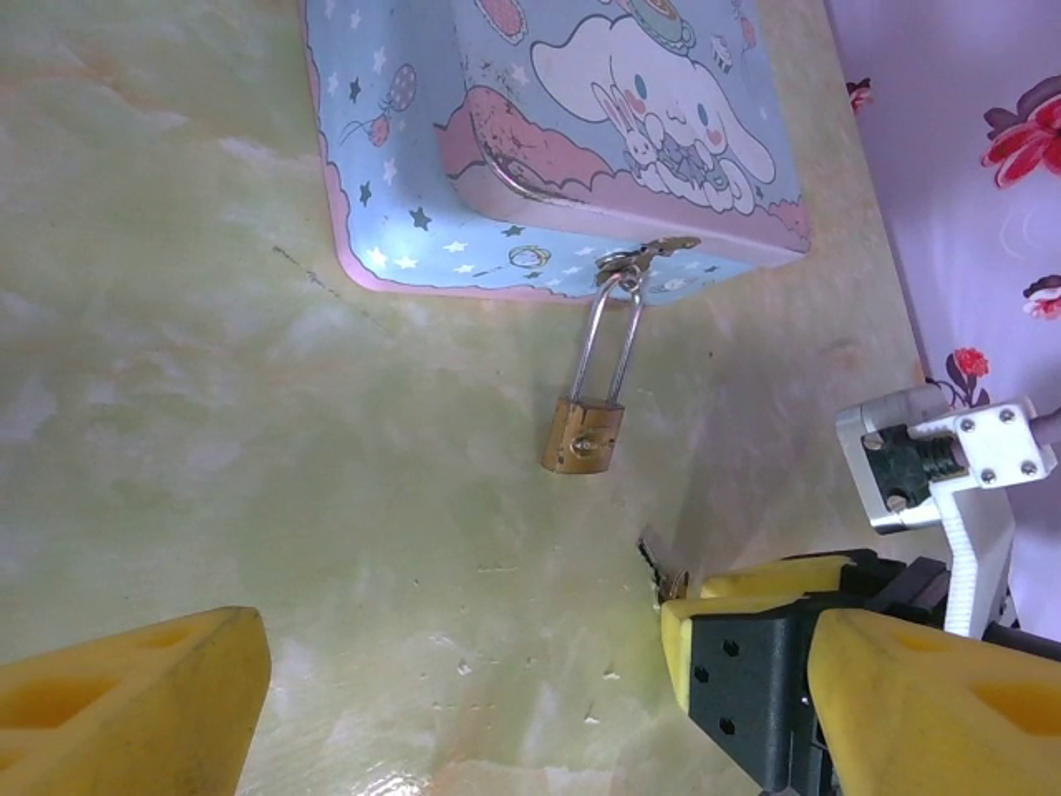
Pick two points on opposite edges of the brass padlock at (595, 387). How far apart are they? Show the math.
Actual size ≈ 7.4 cm
Edges: (572, 473), (629, 269)
Size in pixels = √((629 − 572)² + (473 − 269)²) = 212 px
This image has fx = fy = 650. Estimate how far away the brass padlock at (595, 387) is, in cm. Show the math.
Distance from the camera = focal length × actual size / size in pixels = 650 × 7.4 / 212 = 22.7 cm
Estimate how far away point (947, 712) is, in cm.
6.4
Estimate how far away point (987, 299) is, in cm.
59.3
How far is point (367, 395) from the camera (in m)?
0.196
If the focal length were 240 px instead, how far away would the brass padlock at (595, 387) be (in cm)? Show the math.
Distance from the camera = focal length × actual size / size in pixels = 240 × 7.4 / 212 = 8.4 cm
